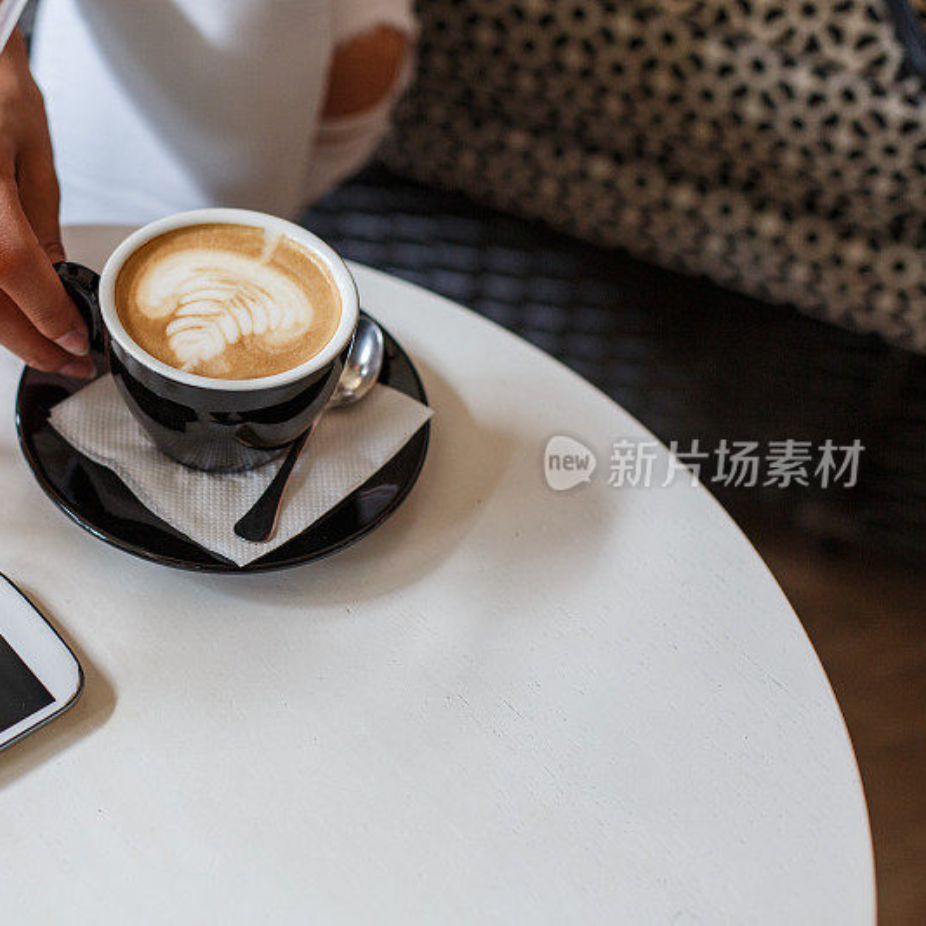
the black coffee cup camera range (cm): 59
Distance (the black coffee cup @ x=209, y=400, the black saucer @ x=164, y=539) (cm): 5
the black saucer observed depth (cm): 61
